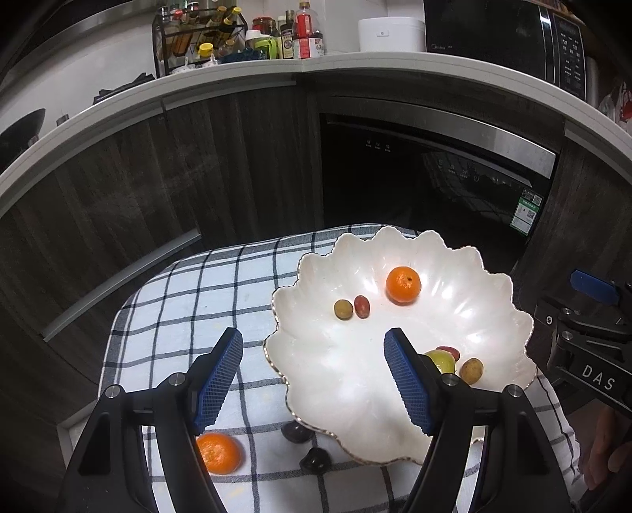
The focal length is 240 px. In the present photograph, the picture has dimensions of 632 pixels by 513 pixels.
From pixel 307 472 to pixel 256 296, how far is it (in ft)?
0.77

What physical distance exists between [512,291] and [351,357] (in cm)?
20.8

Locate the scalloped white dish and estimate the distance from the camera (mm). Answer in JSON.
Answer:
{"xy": [494, 316], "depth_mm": 227}

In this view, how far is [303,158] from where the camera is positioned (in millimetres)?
687

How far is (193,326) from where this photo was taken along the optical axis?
0.29 m

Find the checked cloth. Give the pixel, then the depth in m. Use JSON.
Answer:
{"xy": [178, 308], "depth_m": 0.315}

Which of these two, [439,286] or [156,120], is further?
[156,120]

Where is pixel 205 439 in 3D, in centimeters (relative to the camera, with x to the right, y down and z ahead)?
(-9.6, 15.5, 16.3)

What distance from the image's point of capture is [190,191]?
20.07 inches

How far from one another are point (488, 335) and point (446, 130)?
0.38 metres

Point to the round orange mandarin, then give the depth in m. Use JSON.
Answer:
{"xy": [218, 453], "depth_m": 0.154}

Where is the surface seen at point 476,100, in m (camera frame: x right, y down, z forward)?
(0.294, -0.299, 0.278)

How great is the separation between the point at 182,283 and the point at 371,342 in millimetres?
297

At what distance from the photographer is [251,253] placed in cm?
39.8

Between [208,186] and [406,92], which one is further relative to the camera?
[208,186]

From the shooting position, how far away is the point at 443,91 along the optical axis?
316 mm

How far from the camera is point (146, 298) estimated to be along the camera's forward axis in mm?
329

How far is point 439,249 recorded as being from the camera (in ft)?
0.97

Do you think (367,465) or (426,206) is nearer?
(367,465)

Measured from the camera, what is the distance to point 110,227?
1.307 ft
